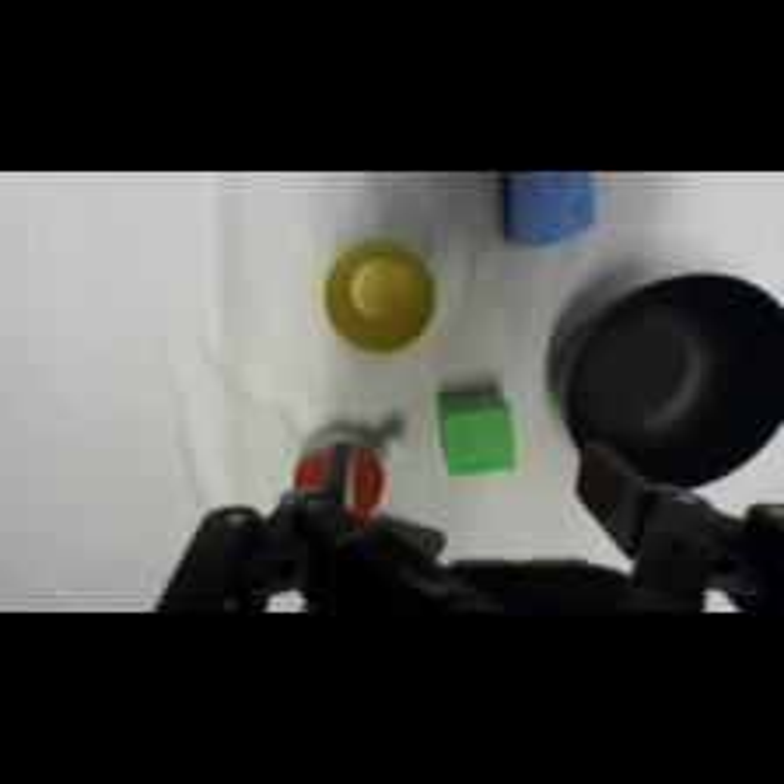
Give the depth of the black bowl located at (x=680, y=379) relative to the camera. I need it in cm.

~37.8cm

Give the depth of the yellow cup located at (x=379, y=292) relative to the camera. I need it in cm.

~36.7cm

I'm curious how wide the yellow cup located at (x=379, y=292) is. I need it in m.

~0.091m

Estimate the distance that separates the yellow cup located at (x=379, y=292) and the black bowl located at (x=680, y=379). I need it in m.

~0.279m

